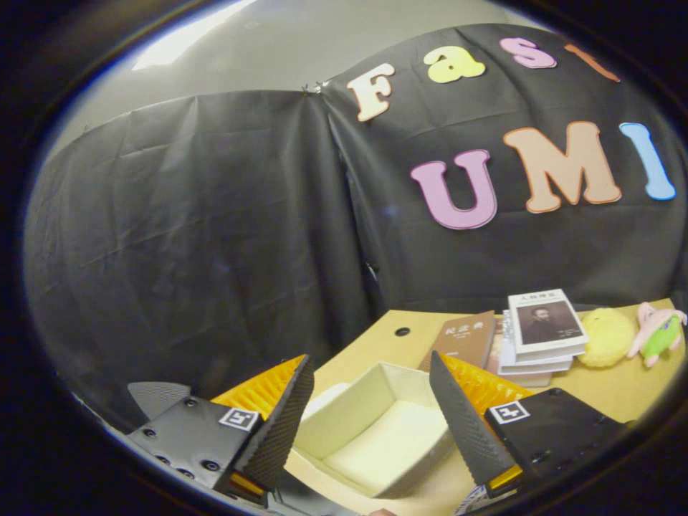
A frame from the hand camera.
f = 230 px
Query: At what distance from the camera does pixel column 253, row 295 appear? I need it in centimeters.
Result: 79.3 cm.
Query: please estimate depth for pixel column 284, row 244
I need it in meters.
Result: 0.890 m.
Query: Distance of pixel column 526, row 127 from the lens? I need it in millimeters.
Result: 466 mm.
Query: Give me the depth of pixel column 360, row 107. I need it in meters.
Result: 0.918 m.
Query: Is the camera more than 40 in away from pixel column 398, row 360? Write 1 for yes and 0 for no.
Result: 0
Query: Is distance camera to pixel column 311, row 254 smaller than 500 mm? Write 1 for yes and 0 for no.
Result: 0
